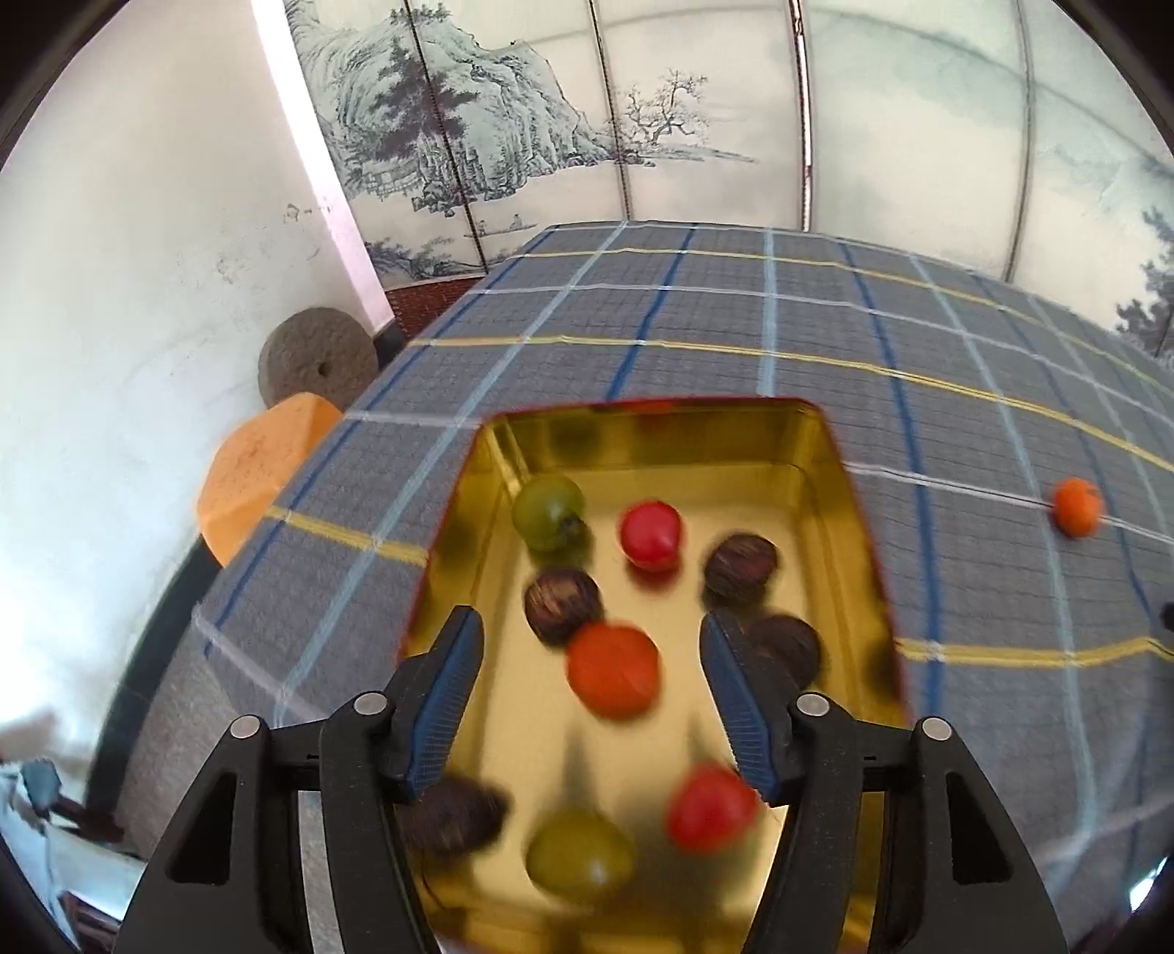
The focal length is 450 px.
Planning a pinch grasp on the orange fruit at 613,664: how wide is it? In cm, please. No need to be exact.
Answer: About 3cm.
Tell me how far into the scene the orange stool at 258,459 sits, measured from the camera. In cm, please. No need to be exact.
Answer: About 63cm.
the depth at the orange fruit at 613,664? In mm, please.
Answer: About 156mm.
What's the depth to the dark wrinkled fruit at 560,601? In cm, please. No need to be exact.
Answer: About 19cm.
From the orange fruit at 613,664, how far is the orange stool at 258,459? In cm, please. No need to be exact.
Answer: About 76cm.
